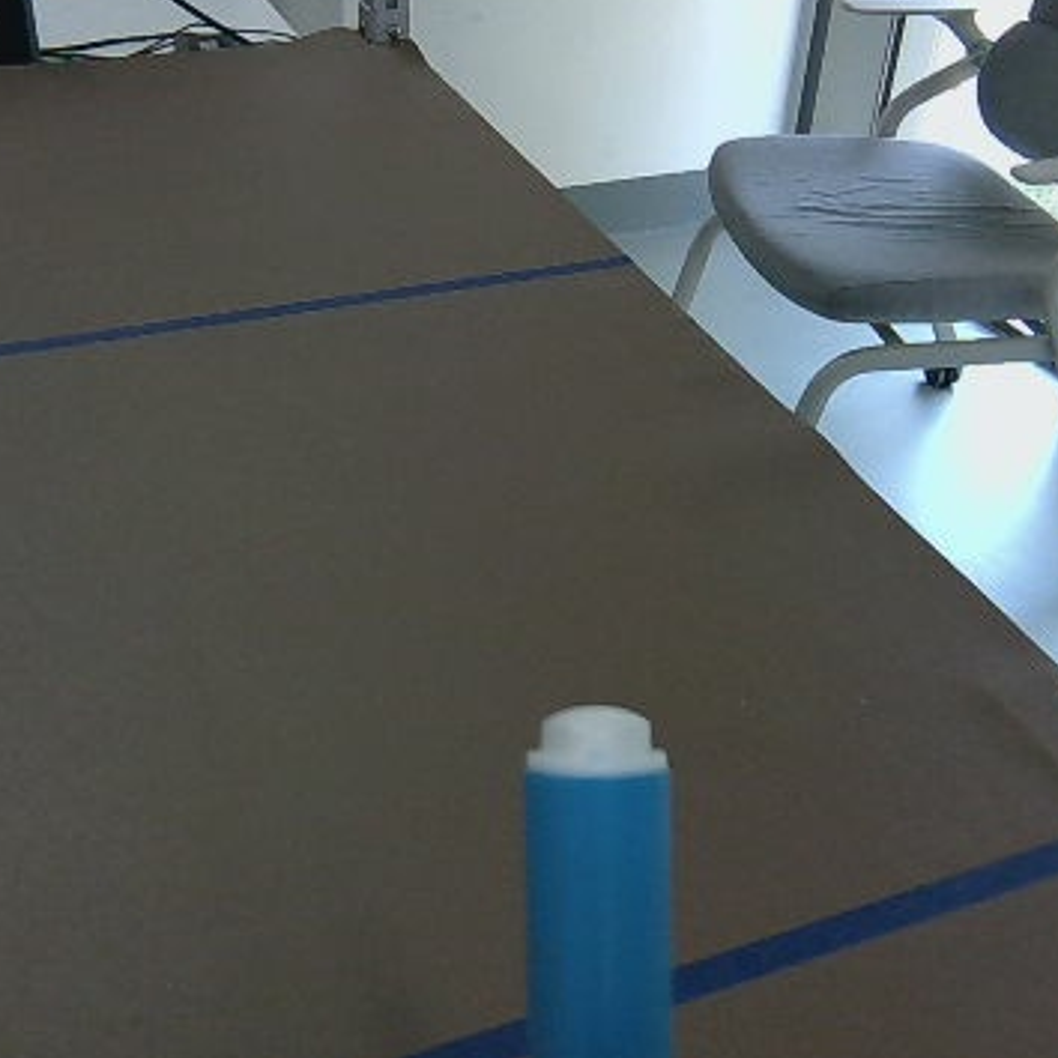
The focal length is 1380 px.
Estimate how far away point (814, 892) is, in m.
0.40
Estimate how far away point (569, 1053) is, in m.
0.15
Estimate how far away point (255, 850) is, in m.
0.40
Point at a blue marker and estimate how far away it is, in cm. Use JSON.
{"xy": [593, 775], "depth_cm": 15.9}
